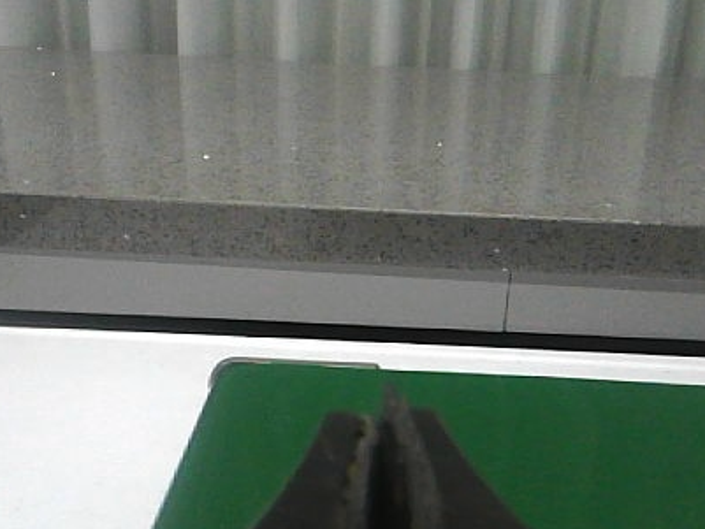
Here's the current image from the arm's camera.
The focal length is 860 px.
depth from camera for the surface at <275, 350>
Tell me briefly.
Roughly 58.2 cm.
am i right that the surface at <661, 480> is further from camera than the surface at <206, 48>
No.
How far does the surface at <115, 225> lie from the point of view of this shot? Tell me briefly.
Close to 57.7 cm.
